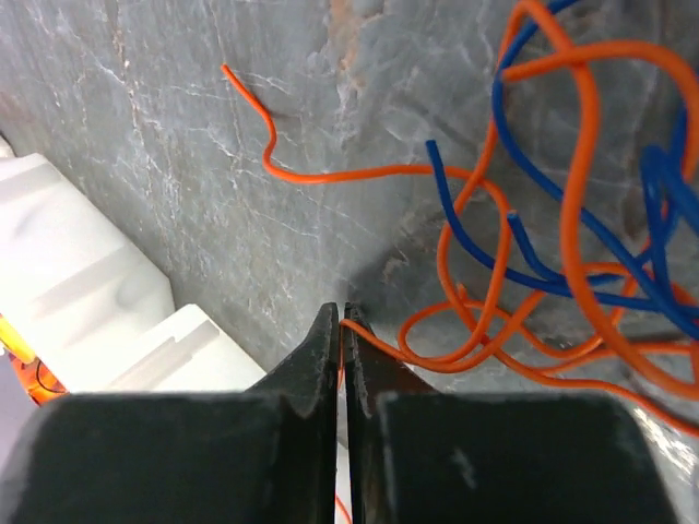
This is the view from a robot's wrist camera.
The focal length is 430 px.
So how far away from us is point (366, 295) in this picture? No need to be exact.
14 centimetres
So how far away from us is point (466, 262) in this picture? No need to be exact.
10 centimetres
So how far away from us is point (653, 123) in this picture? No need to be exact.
6 centimetres
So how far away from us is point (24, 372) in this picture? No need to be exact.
56 centimetres
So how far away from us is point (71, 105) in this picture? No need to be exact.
21 centimetres
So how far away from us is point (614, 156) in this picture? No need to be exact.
7 centimetres
